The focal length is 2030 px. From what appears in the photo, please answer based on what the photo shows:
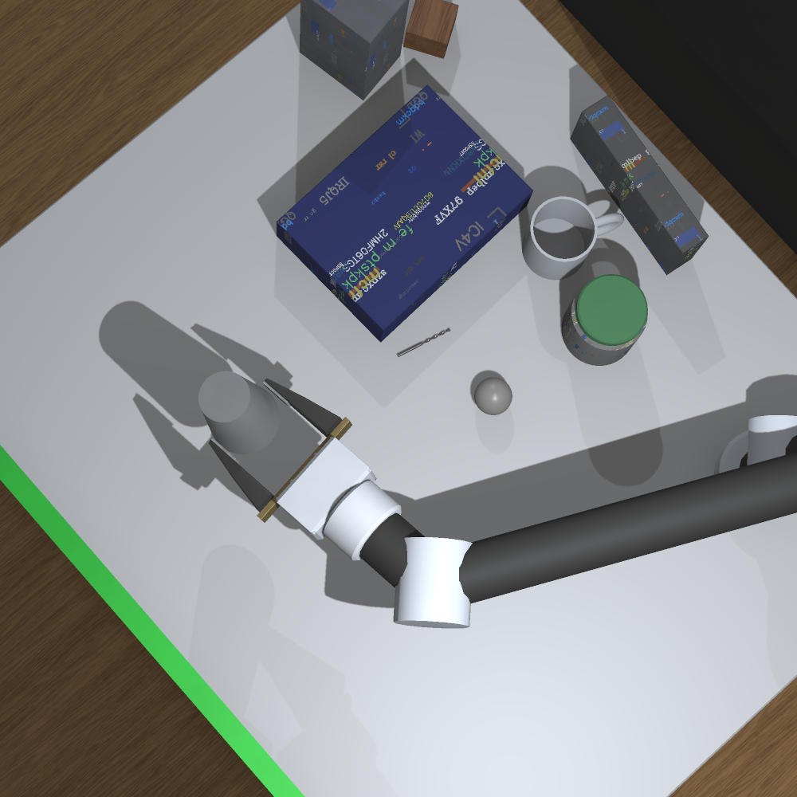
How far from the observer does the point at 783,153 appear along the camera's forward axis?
9.369 feet

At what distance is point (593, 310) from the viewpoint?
206.4 cm

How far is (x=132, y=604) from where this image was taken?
1.784 metres

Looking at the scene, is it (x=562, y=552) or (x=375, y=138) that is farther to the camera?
(x=375, y=138)

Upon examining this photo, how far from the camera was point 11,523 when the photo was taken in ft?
9.617

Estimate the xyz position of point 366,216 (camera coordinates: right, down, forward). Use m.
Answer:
(-0.034, -0.190, 2.115)

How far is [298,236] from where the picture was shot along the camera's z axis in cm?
210.7

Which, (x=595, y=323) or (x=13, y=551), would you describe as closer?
(x=595, y=323)

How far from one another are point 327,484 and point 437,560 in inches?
5.17

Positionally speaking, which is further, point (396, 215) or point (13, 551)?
point (13, 551)

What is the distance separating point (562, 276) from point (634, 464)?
21.3cm

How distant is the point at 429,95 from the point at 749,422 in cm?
48.2

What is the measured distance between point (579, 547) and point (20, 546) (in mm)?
1268

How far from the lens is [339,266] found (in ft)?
6.899

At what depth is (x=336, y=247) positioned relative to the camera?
2.107 metres

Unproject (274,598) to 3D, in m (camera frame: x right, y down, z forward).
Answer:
(-0.128, 0.206, 2.093)

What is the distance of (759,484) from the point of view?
74.24 inches
